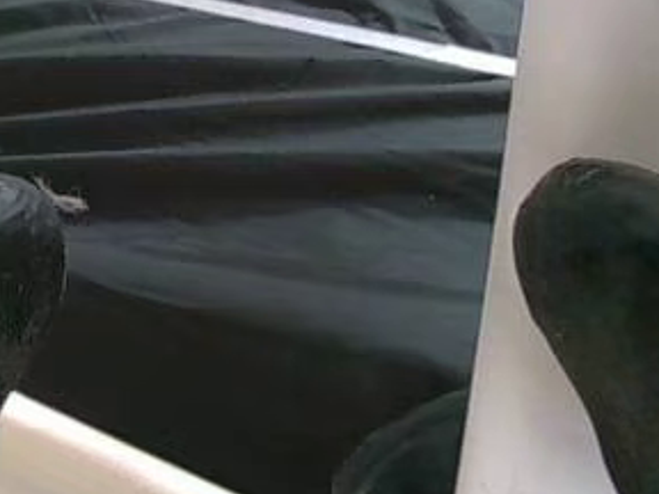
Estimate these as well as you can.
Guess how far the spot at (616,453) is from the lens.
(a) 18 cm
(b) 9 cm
(b) 9 cm
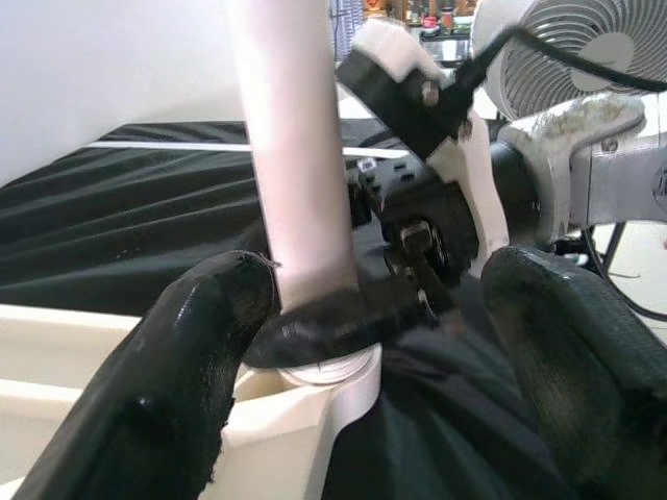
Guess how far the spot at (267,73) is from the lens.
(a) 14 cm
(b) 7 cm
(a) 14 cm
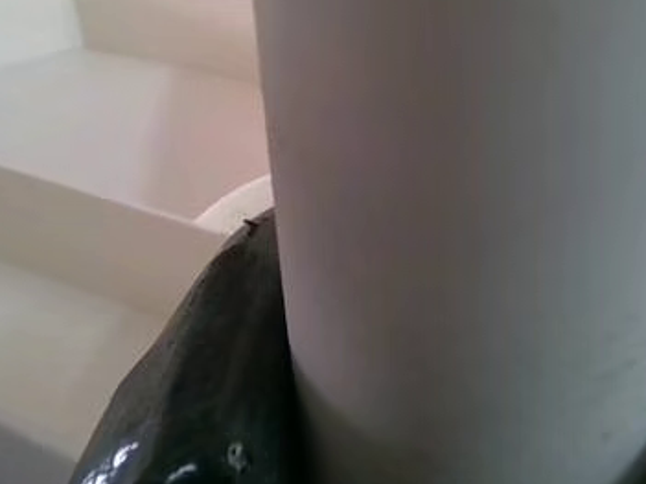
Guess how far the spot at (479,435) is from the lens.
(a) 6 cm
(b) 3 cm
(a) 6 cm
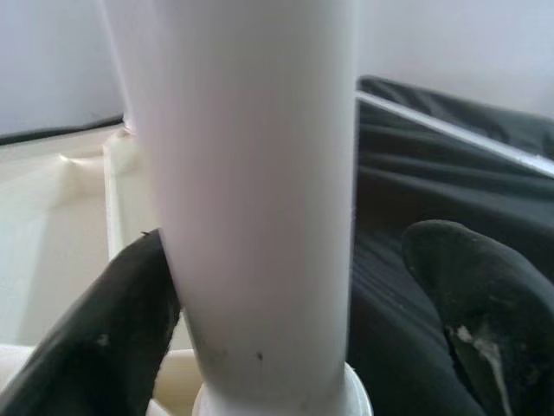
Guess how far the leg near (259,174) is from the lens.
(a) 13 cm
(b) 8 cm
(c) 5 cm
(c) 5 cm
